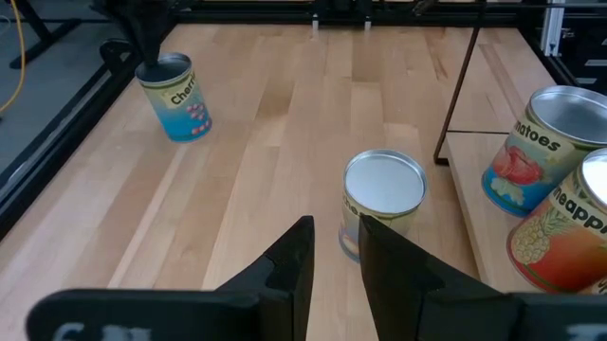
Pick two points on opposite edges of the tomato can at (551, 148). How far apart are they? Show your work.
True size ≈ 11.7 cm
Opposite edges: (511, 214), (588, 90)
Size in the image = sqrt((588 - 511)^2 + (214 - 90)^2) = 146 px
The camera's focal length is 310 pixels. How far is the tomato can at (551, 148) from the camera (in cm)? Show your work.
Depth = focal length * true size / size in the image = 310 * 11.7 / 146 = 24.8 cm
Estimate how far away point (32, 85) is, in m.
2.02
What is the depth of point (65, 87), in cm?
199.3
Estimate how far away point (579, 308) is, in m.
0.04
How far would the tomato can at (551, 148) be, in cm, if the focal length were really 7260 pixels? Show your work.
Depth = focal length * true size / size in the image = 7260 * 11.7 / 146 = 581.8 cm
